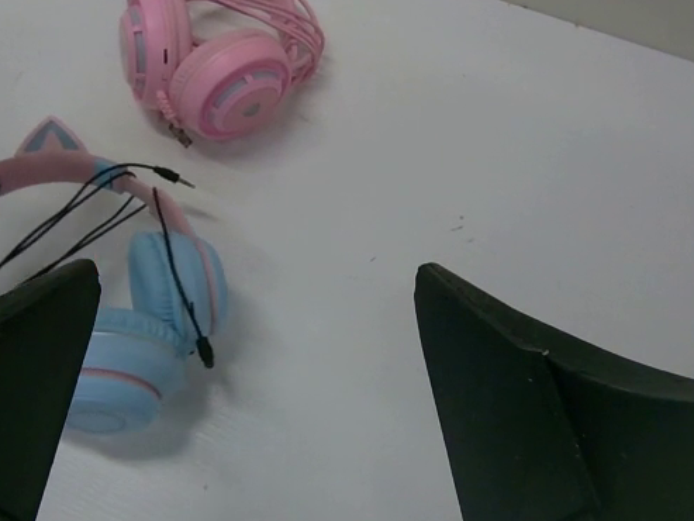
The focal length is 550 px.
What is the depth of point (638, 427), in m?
0.058
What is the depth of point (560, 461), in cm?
7.4
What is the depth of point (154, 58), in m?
0.436
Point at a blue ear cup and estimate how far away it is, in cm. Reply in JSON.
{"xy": [133, 368], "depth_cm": 30.1}
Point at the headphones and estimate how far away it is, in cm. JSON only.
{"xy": [217, 88], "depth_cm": 42.7}
